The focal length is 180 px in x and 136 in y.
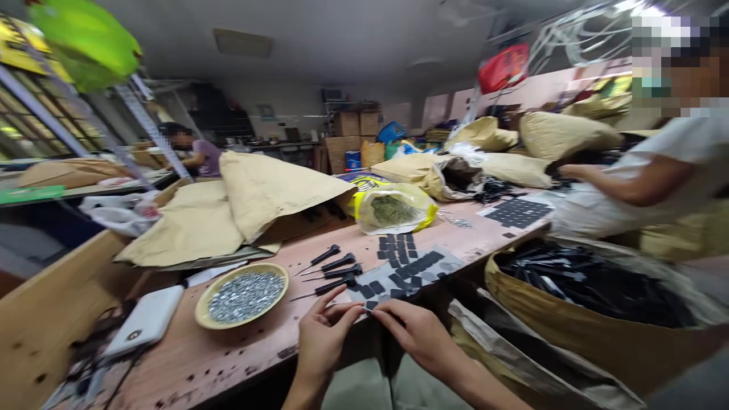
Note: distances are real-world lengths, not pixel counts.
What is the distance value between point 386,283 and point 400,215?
372 mm

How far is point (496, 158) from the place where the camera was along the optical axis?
3.695ft

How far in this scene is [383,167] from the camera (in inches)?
41.64

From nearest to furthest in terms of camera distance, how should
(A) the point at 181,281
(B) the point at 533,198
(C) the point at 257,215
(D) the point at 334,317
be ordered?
(D) the point at 334,317 < (A) the point at 181,281 < (C) the point at 257,215 < (B) the point at 533,198

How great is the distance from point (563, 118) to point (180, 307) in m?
2.007

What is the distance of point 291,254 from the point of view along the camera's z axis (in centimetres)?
56.0

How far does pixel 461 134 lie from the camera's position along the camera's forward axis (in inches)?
55.27

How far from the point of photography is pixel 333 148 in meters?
2.724

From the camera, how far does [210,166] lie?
5.629ft

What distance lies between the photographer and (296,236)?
0.639 m

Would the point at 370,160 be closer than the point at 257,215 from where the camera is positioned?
No

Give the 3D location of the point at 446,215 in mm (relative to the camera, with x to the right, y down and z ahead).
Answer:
(378, 68, 749)

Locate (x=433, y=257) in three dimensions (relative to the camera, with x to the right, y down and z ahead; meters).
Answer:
(0.223, 0.211, 0.518)

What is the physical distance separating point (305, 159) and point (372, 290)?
408.1cm

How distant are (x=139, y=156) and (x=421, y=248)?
8.516 ft

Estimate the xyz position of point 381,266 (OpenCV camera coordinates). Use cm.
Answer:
(7.0, 23.3, 49.3)

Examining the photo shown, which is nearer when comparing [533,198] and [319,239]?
[319,239]

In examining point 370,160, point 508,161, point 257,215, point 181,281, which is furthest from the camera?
point 370,160

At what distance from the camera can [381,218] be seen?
0.752 m

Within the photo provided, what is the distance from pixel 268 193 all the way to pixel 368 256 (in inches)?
21.43

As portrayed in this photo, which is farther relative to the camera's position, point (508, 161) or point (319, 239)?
point (508, 161)

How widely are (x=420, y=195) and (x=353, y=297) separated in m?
0.510

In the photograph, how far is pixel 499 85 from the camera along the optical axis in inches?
50.71
